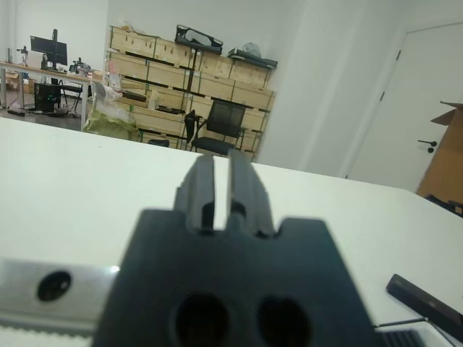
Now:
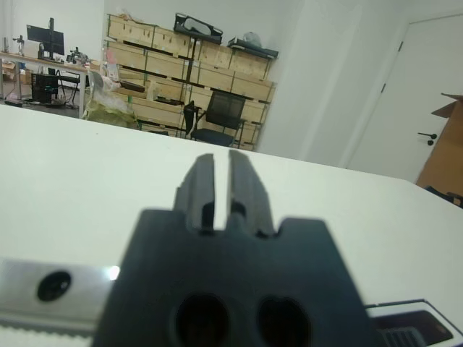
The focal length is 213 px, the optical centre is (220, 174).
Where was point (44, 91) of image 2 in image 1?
[47, 100]
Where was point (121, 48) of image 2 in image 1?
[124, 59]
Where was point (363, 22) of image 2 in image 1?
[361, 32]
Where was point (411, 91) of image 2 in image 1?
[410, 99]
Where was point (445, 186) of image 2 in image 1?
[447, 193]
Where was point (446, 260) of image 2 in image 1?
[448, 274]
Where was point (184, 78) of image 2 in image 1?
[185, 88]
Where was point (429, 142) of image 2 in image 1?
[429, 150]
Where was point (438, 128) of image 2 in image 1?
[438, 135]
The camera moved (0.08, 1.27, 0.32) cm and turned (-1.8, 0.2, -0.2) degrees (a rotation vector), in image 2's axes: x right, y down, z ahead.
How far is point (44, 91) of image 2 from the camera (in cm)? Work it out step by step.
In image 1: (47, 100)
Lens distortion: small
With the camera's turn undone = (47, 100) rotated by (1.8, -0.2, 0.2) degrees = (44, 92)
Shift in y = 92 - 91 = 1 px, too small to triangulate
Depth ≈ 300.2 cm
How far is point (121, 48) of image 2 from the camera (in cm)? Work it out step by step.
In image 1: (124, 59)
Lens distortion: small
With the camera's turn undone = (124, 59) rotated by (1.8, -0.2, 0.2) degrees = (122, 50)
Shift in y = 50 - 48 = 2 px, too small to triangulate
Depth ≈ 230.7 cm
